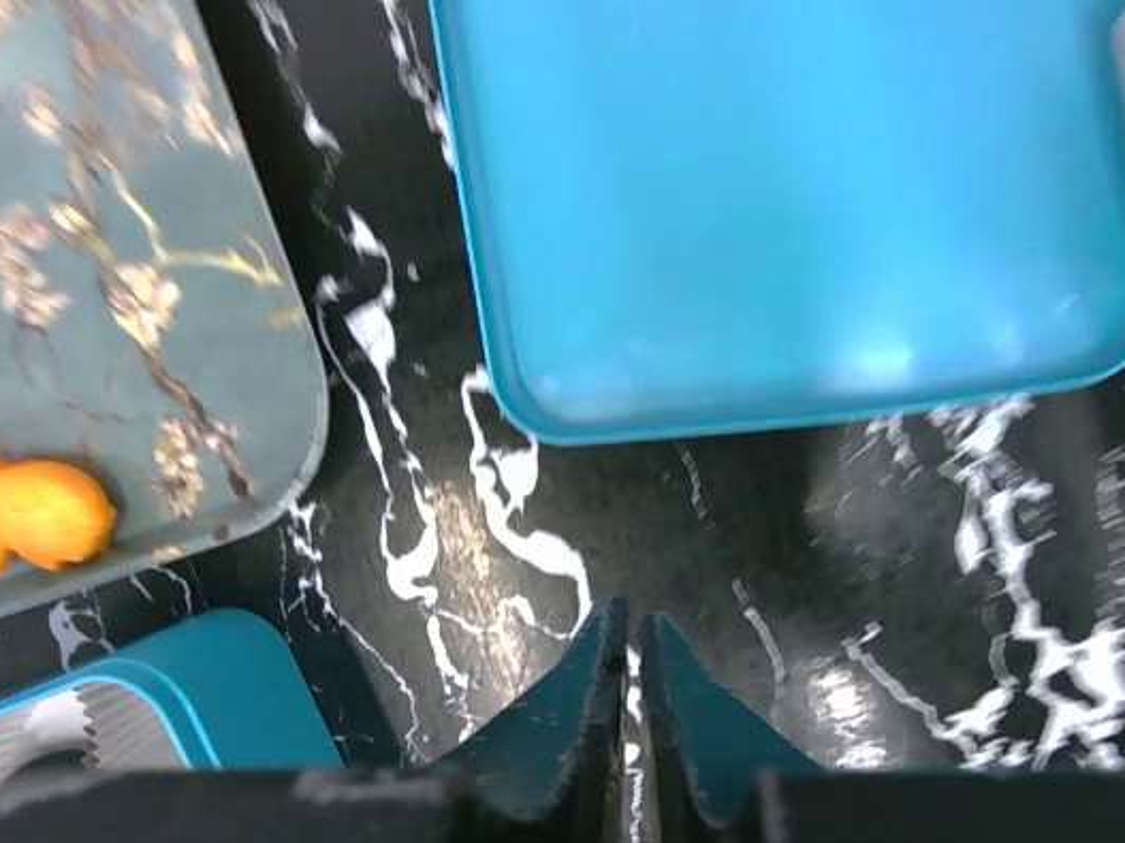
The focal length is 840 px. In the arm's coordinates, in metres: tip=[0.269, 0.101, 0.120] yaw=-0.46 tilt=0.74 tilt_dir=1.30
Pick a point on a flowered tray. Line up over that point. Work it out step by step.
Flowered tray: at (129, 336)
Going straight down, the gripper lands at: (693, 530)
Offset right in the image ≈ -0.179 m
Offset up in the image ≈ 0.062 m
Image right, in the arm's axes = (cos(yaw), sin(yaw)) = (cos(-0.46), sin(-0.46)) = (0.896, -0.444)
Image up, in the arm's axes = (-sin(yaw), cos(yaw)) = (0.444, 0.896)
Move = offset right × image right + offset up × image up = -0.179 × (0.896, -0.444) + 0.062 × (0.444, 0.896) = (-0.133, 0.135) m
Goal = tip + move = (0.269, 0.101) + (-0.133, 0.135) = (0.136, 0.236) m
Distance to move = √((-0.133)² + 0.135²) = 0.190 m
Lined up before moving (within 0.02 m)? 0.190 ≥ 0.02, so no
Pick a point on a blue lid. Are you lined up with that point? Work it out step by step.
Blue lid: at (750, 214)
Going straight down, the gripper lands at: (693, 530)
Offset right in the image ≈ 0.017 m
Offset up in the image ≈ 0.092 m
Image right, in the arm's axes = (cos(yaw), sin(yaw)) = (cos(-0.46), sin(-0.46)) = (0.896, -0.444)
Image up, in the arm's axes = (-sin(yaw), cos(yaw)) = (0.444, 0.896)
Move = offset right × image right + offset up × image up = 0.017 × (0.896, -0.444) + 0.092 × (0.444, 0.896) = (0.056, 0.075) m
Goal = tip + move = (0.269, 0.101) + (0.056, 0.075) = (0.325, 0.176) m
Distance to move = √(0.056² + 0.075²) = 0.094 m
Lined up (within 0.02 m)? 0.094 ≥ 0.02, so no
